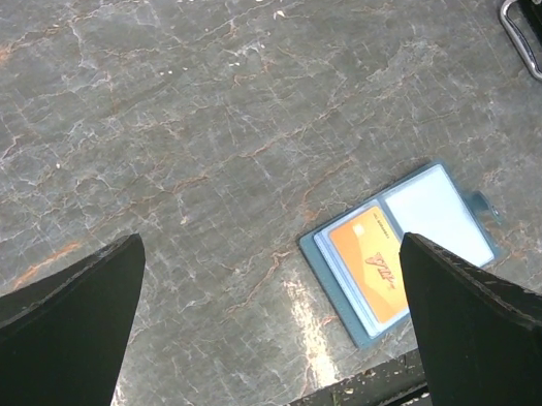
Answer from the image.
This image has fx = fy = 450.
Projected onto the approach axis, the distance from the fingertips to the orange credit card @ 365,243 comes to 125 millimetres.
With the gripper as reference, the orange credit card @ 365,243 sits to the right.
